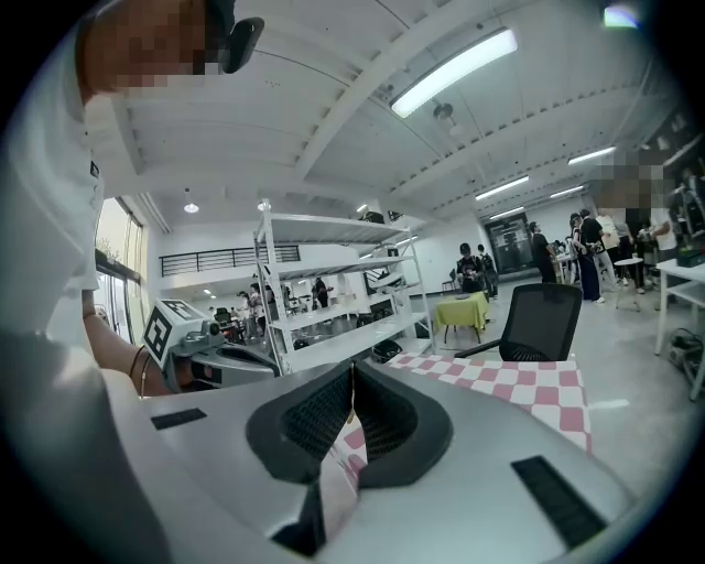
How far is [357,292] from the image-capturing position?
4.993 metres

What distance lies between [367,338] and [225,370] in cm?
165.0

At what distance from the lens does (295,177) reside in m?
1.922

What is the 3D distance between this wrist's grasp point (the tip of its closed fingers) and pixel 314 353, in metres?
1.586

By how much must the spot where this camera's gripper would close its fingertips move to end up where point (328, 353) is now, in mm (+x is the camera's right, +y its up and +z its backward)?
(-221, -604, -1358)

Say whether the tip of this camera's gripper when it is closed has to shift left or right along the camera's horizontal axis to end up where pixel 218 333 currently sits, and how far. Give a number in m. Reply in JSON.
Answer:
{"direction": "left", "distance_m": 0.193}

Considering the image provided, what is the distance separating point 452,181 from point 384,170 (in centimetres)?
168.1

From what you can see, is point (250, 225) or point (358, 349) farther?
point (250, 225)

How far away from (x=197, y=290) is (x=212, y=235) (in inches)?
92.59

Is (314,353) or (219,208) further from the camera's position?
(219,208)

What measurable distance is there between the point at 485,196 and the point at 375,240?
268.0 cm

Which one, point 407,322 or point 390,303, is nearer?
point 407,322

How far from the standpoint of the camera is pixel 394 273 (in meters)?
2.088

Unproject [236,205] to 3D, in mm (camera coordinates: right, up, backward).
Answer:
(-4225, 2770, -4974)

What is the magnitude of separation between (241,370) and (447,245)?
6.000 meters

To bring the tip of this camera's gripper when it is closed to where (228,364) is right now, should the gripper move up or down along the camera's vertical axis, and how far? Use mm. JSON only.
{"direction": "down", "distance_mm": 41}

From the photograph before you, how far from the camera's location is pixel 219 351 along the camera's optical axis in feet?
0.591

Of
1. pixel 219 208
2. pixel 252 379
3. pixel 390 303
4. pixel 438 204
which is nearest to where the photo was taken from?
pixel 252 379

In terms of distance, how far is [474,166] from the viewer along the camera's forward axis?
2384 millimetres

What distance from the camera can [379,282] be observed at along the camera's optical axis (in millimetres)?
2050

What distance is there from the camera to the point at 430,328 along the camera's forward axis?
2270 mm

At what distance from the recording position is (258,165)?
162.8 cm

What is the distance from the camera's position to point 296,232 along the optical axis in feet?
5.255

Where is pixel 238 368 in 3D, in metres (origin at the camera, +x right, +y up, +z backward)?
(-0.129, -0.097, -0.153)

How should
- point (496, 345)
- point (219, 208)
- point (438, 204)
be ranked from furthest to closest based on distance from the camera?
point (219, 208), point (438, 204), point (496, 345)

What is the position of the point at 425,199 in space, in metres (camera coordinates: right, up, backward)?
(1.786, 2.037, -3.693)

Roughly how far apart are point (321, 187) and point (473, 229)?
4.774 m
